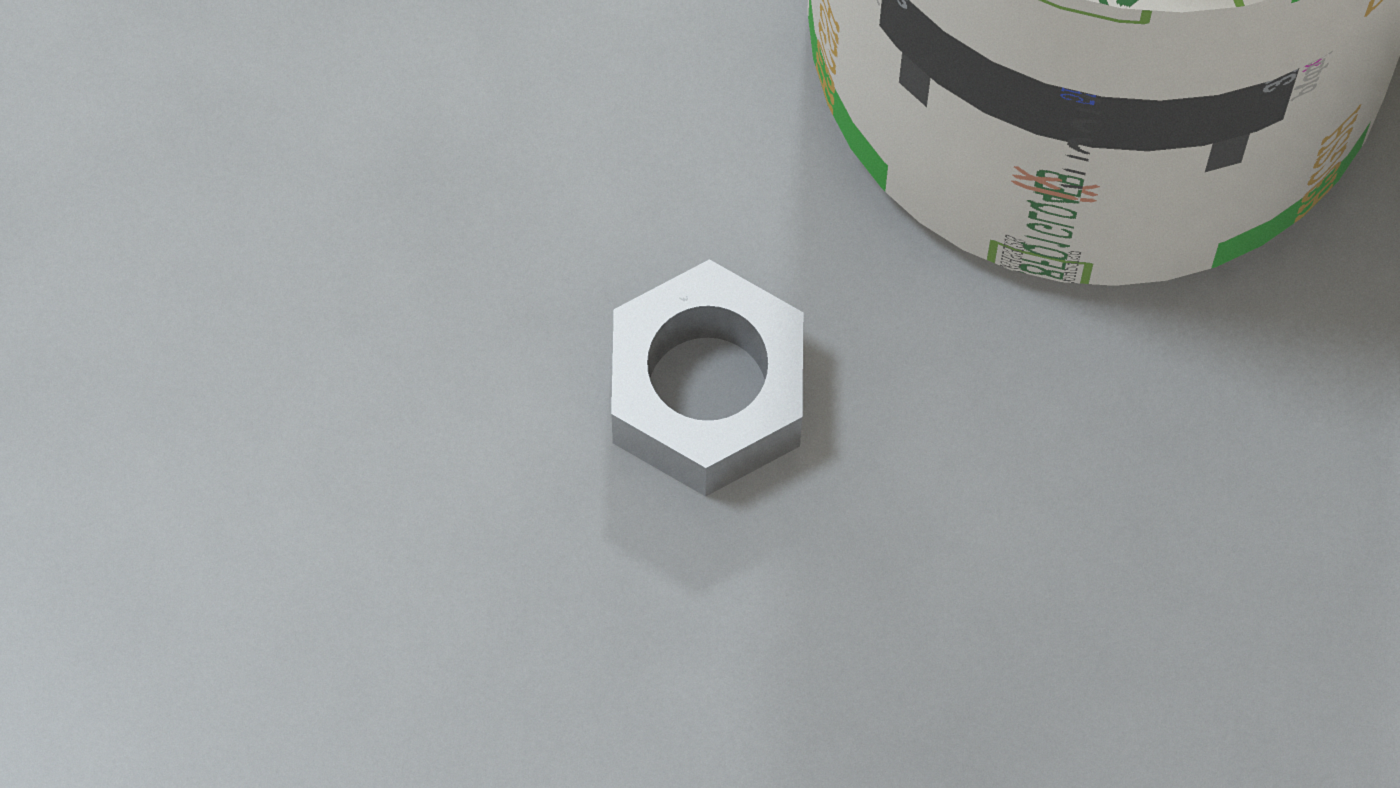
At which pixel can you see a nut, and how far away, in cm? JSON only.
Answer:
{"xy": [717, 316], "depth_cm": 68.0}

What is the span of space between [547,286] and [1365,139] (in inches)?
4.52

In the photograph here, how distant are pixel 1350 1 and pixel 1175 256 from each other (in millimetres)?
77

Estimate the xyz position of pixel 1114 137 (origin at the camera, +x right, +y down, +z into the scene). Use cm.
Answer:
(5.2, -3.2, 63.2)

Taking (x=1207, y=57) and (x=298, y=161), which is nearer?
(x=1207, y=57)

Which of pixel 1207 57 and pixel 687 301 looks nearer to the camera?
pixel 1207 57

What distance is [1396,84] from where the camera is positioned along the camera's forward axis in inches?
27.59

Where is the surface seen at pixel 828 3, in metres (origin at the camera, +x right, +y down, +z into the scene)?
(0.017, -0.052, 0.664)

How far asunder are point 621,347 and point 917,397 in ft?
0.14

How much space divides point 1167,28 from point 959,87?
0.147 ft

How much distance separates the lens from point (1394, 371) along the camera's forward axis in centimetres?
68.8

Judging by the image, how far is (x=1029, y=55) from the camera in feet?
2.01

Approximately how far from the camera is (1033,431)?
26.97 inches

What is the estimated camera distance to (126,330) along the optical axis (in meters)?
0.69

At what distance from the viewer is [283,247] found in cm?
69.3

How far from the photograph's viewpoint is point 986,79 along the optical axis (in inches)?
24.68

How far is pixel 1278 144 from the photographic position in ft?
2.12

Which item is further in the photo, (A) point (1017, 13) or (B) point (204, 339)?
(B) point (204, 339)
